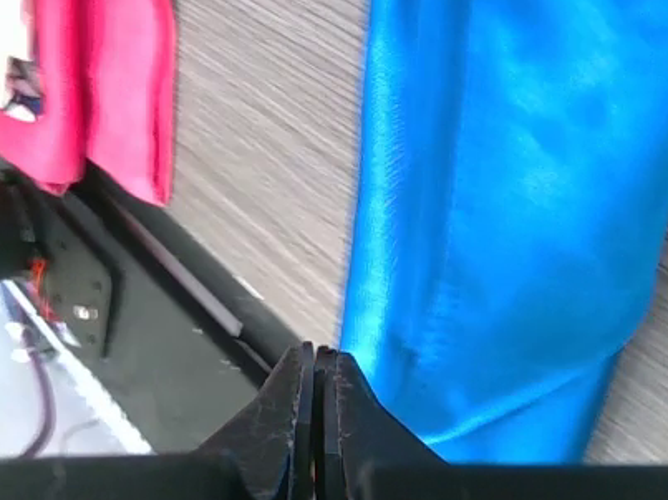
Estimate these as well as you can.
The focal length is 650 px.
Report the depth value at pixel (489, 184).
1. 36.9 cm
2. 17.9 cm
2

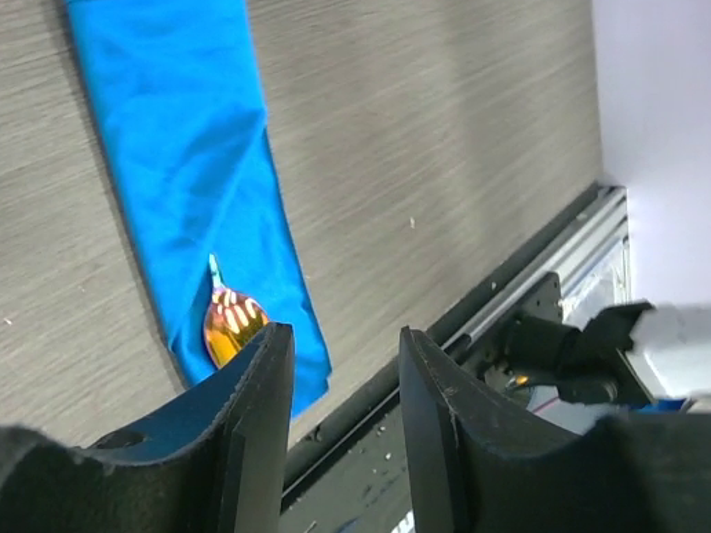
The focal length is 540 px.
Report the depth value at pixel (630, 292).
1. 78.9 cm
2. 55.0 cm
1

